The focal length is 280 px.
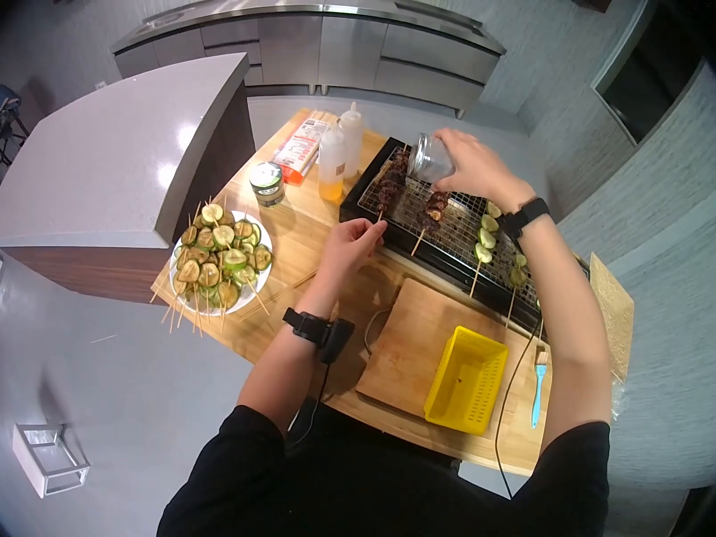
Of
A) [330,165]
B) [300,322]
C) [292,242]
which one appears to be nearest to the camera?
[300,322]

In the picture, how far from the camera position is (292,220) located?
532 millimetres

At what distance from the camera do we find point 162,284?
1.470 ft

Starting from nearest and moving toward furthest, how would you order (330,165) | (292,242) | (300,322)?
(300,322) < (330,165) < (292,242)

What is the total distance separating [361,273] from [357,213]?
110 millimetres

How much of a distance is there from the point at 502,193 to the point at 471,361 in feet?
0.976

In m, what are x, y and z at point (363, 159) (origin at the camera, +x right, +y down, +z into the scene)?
(0.016, -0.260, 0.622)

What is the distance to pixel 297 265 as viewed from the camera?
497mm

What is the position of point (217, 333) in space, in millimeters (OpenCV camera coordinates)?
(-243, 111, 423)

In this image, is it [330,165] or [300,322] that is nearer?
[300,322]

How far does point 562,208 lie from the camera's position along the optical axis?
1.622 metres

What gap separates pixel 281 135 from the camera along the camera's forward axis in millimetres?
613

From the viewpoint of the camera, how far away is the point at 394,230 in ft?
1.734

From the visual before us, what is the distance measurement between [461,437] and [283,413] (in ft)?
1.042

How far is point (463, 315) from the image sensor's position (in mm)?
486

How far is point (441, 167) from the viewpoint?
1.396 feet

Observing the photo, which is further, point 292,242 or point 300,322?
point 292,242

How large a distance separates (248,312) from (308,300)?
0.139m

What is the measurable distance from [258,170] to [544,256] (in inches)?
22.36

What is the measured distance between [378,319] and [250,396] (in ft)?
0.819

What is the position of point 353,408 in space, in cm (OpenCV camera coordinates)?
(-0.6, 23.1, 41.4)

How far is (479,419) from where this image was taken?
0.382m
